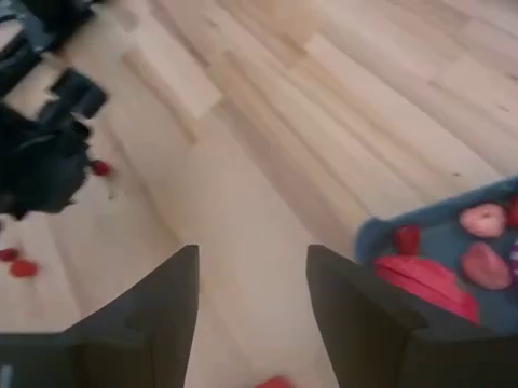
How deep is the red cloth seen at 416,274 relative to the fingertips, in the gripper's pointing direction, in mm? 103 millimeters
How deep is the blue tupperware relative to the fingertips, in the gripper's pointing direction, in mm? 97 millimeters
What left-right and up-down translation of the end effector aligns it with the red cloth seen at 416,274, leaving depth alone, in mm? 117 millimeters right, then 74 millimeters down
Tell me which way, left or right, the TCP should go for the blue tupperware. right
